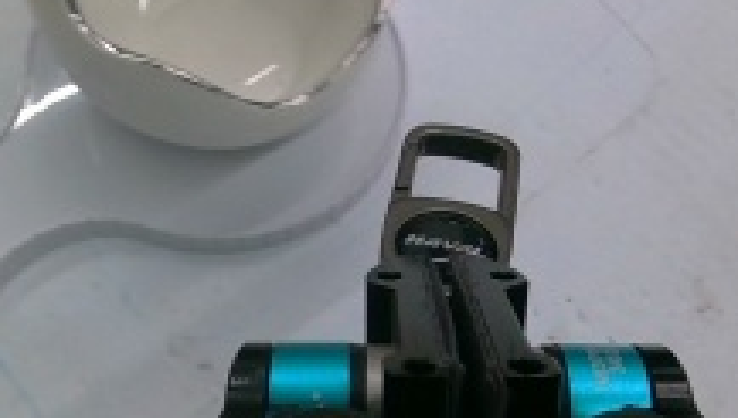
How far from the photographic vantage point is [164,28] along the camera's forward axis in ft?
1.106

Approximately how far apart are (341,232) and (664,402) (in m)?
0.249

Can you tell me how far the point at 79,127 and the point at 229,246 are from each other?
81 millimetres

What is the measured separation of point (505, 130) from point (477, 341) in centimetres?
27.9

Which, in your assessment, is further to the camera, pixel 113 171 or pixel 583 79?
pixel 583 79

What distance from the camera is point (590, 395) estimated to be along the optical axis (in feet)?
0.269

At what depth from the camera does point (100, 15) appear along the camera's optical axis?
0.316m

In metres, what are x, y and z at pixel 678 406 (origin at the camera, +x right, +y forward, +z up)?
(0.035, 0.081, -0.022)

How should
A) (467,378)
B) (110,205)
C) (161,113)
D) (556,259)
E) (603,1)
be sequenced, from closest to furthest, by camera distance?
(467,378) → (161,113) → (110,205) → (556,259) → (603,1)

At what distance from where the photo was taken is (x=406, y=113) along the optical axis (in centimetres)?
35.5

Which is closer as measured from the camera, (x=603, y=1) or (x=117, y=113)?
(x=117, y=113)

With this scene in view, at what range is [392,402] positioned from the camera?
0.267 ft

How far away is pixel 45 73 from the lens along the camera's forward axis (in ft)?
1.066

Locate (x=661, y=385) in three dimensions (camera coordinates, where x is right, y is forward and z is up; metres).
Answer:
(0.033, 0.082, -0.020)

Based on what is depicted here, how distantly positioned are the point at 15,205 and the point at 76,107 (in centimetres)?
5.1

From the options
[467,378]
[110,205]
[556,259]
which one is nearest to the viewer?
[467,378]

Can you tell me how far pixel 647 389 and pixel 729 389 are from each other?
0.275 meters

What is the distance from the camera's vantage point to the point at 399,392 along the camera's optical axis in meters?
0.081

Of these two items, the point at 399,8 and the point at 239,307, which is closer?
the point at 239,307

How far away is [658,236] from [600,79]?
8.6 centimetres

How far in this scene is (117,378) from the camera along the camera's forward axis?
286mm

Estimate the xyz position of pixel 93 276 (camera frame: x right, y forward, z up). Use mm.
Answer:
(-113, 302, -28)

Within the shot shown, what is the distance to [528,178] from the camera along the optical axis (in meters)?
0.349
